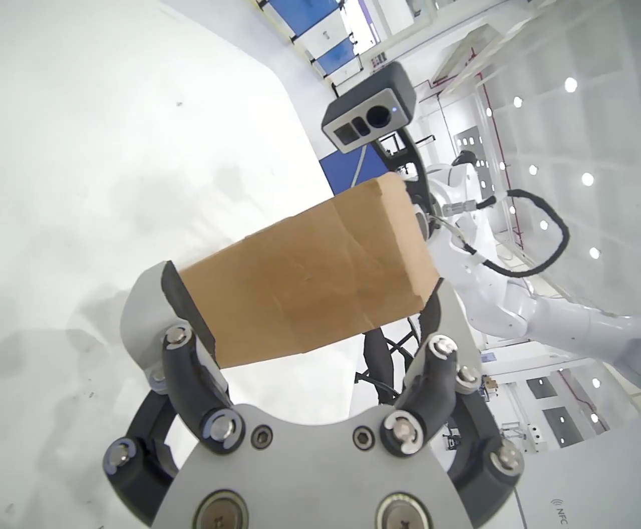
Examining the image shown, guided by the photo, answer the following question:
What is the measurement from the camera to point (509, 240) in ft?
20.986

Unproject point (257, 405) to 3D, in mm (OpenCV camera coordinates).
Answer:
(-49, 120, 211)

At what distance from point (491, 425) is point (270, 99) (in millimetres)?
574

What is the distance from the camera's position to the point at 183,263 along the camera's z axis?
0.636ft

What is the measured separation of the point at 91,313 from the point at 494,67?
8908 millimetres

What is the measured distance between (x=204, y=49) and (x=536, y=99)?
7.795m

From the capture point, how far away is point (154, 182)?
0.192 m

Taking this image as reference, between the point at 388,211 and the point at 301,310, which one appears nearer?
the point at 388,211

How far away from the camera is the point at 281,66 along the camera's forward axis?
10.017 ft

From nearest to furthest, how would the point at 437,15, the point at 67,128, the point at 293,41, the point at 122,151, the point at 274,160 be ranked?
1. the point at 67,128
2. the point at 122,151
3. the point at 274,160
4. the point at 293,41
5. the point at 437,15

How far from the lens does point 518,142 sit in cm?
578.2

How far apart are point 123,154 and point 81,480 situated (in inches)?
8.09

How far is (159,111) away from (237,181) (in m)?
0.101

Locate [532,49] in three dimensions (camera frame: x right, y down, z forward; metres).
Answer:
(4.771, -4.782, 4.516)

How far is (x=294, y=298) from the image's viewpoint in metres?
0.141

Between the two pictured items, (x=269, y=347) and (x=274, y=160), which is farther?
(x=274, y=160)

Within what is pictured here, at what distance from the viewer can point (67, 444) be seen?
0.102 m

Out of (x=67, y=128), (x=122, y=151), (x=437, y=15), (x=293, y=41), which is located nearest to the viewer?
(x=67, y=128)

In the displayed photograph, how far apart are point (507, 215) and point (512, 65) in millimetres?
3629

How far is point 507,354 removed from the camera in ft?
18.160

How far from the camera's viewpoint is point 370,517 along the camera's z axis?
0.044 metres

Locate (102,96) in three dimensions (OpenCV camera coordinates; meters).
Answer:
(-0.161, -0.133, 0.169)

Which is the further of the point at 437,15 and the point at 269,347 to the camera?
the point at 437,15
